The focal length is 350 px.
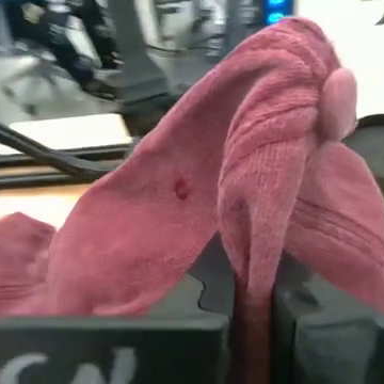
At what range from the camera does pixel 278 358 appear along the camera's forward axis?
0.227 ft

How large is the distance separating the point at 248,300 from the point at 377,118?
1.552 feet

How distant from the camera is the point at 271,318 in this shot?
73 mm

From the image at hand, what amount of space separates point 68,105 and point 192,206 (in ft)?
7.577

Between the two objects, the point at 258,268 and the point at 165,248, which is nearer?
the point at 258,268

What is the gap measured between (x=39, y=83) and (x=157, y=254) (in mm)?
2712

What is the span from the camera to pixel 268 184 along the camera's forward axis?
0.273 feet

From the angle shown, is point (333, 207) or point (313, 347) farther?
point (333, 207)

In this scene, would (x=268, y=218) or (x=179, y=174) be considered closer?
(x=268, y=218)

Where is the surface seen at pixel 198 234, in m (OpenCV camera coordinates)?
(0.003, 0.015, 0.123)

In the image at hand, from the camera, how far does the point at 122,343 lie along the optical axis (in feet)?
0.113

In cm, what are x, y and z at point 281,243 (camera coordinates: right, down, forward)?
(2.1, 1.2, 8.1)

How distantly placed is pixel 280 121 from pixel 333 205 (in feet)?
0.126

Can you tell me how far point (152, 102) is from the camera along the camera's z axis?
1.534 ft

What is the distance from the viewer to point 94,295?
0.136 meters

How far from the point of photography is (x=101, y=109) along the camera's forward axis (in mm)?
2128

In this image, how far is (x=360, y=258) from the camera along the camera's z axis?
0.350 ft
